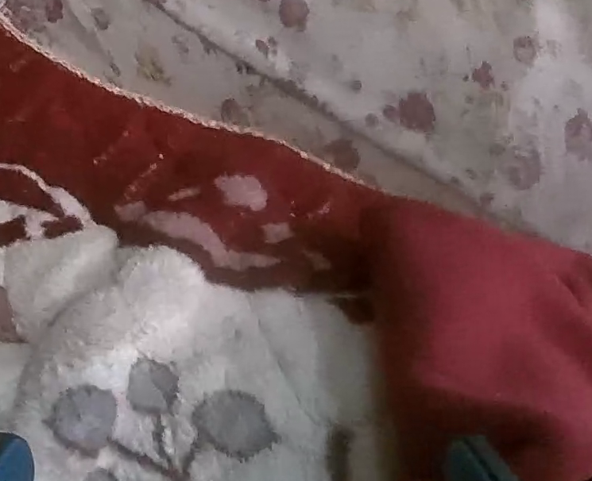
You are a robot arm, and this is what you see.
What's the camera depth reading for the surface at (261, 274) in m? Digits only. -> 0.210
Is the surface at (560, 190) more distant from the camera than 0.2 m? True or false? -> True.
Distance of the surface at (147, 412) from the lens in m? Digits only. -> 0.145
